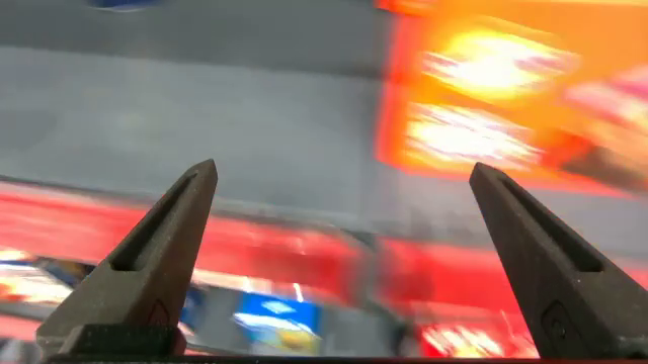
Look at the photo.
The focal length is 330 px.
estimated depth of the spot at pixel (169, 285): 83mm.
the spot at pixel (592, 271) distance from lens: 78mm.
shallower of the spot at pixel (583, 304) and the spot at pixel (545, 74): The spot at pixel (583, 304).
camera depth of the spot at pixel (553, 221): 87mm.
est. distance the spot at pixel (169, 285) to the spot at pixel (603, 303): 97mm.
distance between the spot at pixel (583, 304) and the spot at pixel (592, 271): 14mm.
